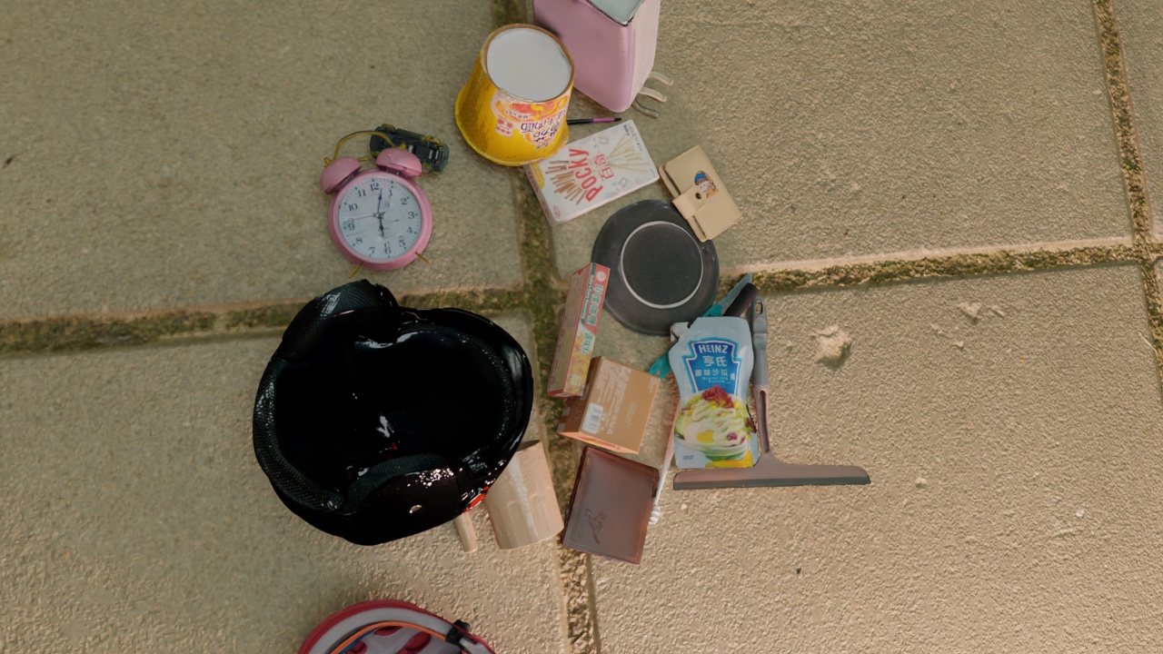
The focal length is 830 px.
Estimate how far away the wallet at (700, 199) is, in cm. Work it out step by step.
Opposite edges: (677, 156), (722, 232)
Physical size ~ 11.6 cm
Size in pixels = sqrt((722 - 677)**2 + (232 - 156)**2) = 88 px
Depth = focal length * physical size / size in pixels = 830 * 11.6 / 88 = 109.4 cm
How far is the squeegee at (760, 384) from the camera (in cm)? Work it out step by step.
Opposite edges: (673, 479), (870, 479)
Physical size ~ 25.5 cm
Size in pixels = 870 - 673 = 197 px
Depth = focal length * physical size / size in pixels = 830 * 25.5 / 197 = 107.4 cm
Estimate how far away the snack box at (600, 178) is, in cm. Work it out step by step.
Opposite edges: (536, 196), (646, 148)
Physical size ~ 15.1 cm
Size in pixels = sqrt((646 - 536)**2 + (196 - 148)**2) = 120 px
Depth = focal length * physical size / size in pixels = 830 * 15.1 / 120 = 104.4 cm
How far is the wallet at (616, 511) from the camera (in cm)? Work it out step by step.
Opposite edges: (624, 456), (599, 556)
Physical size ~ 12.4 cm
Size in pixels = sqrt((624 - 599)**2 + (556 - 456)**2) = 103 px
Depth = focal length * physical size / size in pixels = 830 * 12.4 / 103 = 99.9 cm
